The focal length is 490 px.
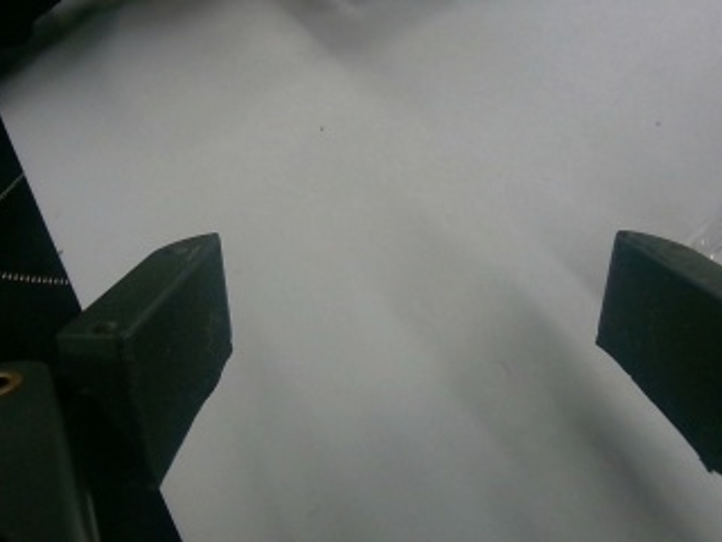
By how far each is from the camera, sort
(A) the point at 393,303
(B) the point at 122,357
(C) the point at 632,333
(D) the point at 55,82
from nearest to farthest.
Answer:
(B) the point at 122,357 → (C) the point at 632,333 → (A) the point at 393,303 → (D) the point at 55,82

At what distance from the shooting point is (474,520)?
120mm

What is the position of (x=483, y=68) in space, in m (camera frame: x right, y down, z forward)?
(0.044, -0.071, 0.171)

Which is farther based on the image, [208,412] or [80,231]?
[80,231]

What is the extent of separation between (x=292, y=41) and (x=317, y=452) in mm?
165

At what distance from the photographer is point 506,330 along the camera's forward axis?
13.4 centimetres

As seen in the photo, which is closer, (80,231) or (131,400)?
(131,400)

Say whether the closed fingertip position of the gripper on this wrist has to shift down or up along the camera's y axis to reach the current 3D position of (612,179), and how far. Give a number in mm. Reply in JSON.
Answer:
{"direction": "up", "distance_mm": 33}

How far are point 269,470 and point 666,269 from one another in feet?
0.378

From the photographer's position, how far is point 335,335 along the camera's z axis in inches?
5.95

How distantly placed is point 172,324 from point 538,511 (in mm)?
95

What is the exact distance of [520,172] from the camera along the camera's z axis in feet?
0.495

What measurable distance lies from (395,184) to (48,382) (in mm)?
120

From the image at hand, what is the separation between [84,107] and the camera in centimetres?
23.9

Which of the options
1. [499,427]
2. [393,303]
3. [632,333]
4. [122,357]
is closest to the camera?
[122,357]

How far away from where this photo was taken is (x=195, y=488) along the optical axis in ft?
0.485

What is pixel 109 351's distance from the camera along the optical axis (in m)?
0.066

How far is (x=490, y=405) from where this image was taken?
12.8 centimetres

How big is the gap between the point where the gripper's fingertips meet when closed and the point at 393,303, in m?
0.037

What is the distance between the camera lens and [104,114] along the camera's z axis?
23.2cm

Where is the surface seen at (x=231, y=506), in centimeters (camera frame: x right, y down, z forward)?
(-3.7, 6.8, 14.2)

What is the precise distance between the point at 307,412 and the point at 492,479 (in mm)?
55

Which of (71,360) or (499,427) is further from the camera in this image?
(499,427)

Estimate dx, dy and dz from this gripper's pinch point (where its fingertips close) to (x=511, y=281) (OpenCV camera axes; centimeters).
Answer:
(3.0, -0.4, 2.7)

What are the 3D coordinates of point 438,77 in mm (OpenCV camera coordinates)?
(28, -70, 176)

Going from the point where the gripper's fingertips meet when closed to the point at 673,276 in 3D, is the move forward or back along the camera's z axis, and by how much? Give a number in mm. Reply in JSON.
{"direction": "back", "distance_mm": 35}

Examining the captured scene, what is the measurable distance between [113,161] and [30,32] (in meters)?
0.134
